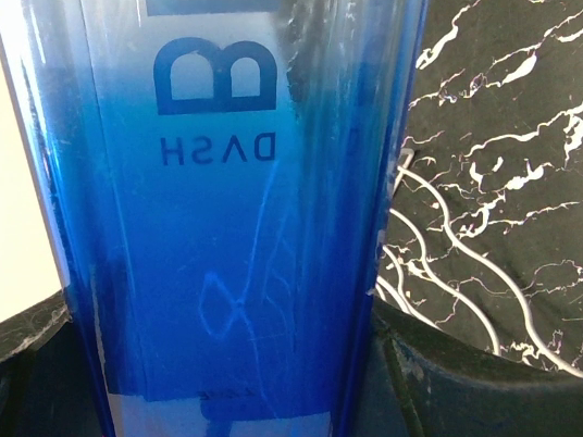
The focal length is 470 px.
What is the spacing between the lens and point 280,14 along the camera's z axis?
70 millimetres

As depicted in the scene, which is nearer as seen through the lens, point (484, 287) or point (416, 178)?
point (484, 287)

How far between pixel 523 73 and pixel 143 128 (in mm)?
324

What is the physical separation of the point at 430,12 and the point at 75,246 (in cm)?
39.2

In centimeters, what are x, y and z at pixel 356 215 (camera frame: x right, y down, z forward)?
(1.2, -0.1, 8.9)

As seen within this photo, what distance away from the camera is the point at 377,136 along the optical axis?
83 mm

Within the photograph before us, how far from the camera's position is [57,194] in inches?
2.88

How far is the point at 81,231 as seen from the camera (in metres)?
0.08

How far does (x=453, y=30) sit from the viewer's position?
380 mm

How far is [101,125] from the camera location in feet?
0.23

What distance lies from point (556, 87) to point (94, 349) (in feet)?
1.05

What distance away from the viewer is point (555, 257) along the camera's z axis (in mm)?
323

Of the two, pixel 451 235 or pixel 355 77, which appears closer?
pixel 355 77

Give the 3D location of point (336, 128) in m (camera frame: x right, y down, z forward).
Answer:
(0.007, -0.015, 0.080)

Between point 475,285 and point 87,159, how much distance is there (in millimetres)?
359

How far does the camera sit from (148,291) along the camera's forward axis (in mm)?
85

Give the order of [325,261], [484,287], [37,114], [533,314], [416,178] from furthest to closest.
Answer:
1. [416,178]
2. [484,287]
3. [533,314]
4. [325,261]
5. [37,114]

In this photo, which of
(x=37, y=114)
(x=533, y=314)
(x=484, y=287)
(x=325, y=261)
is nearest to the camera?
(x=37, y=114)

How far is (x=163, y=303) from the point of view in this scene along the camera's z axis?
0.09m

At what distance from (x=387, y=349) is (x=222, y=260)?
36mm

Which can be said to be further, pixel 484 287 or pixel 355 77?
pixel 484 287

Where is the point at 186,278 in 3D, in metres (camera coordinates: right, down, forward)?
(-0.019, 0.011, 0.085)

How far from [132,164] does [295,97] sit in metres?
0.03
